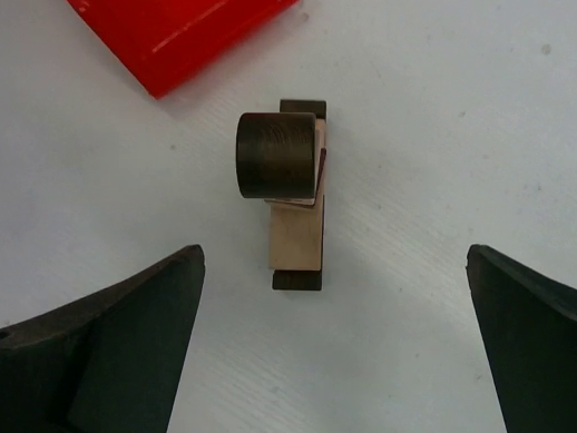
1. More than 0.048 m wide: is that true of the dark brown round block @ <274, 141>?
No
